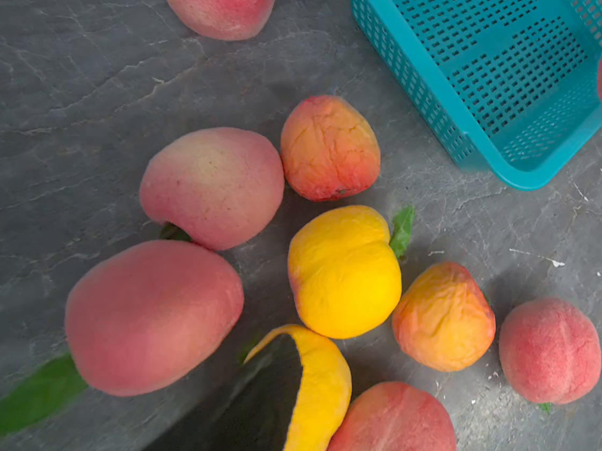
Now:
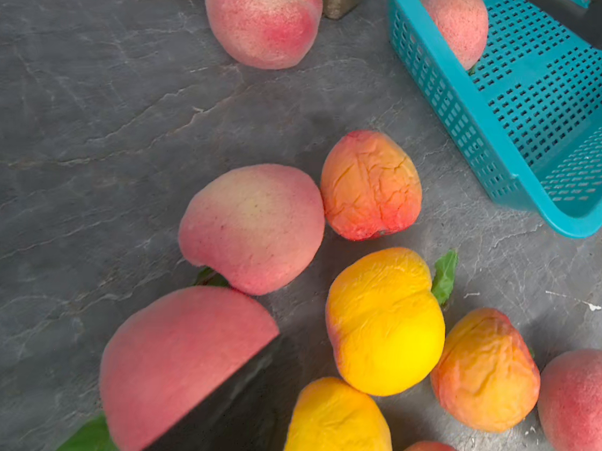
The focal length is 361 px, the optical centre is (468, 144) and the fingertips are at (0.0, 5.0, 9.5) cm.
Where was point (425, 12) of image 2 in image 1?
out of view
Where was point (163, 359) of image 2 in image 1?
[125, 302]
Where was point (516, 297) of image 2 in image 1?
[480, 254]
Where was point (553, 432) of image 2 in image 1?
[511, 372]
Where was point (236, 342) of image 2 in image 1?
[195, 287]
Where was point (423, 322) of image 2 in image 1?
[376, 268]
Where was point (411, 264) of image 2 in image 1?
[367, 217]
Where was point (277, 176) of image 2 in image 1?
[233, 137]
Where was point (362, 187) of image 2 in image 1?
[318, 147]
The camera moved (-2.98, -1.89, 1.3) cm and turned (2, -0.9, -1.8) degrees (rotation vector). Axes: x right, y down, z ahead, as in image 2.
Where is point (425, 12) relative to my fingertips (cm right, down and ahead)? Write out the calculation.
In image 1: out of view, so can't triangulate
Depth ≈ 24.5 cm
Right of the camera ≈ -3.0 cm
Down from the camera ≈ -8.4 cm
Offset = (right, down, depth) − fingertips = (-3.0, -8.4, 24.5) − (0.0, 5.0, 9.5) = (-3.0, -13.4, 15.0) cm
Between the fingers? no
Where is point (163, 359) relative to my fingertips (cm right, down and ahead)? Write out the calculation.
In image 1: (125, 302)
Lens distortion: small
With the camera's turn undone = (125, 302) rotated by (-2, 0.9, 1.8) degrees = (126, 304)
Parallax in y = 304 − 359 = -55 px
Pixels from centre = 304 − 144 = 160 px
Depth = (focal length × move down − pixels from centre × move ahead) / parallax = (361 × (-1.89) − 160 × 1.3) / (-55) = (-682.29 − 208) / (-55) = -890.29 / (-55) = 16.2 cm
Right of the camera ≈ -13.8 cm
Down from the camera ≈ 9.1 cm
Offset = (right, down, depth) − fingertips = (-13.8, 9.1, 16.2) − (0.0, 5.0, 9.5) = (-13.8, 4.1, 6.7) cm
Between the fingers? no
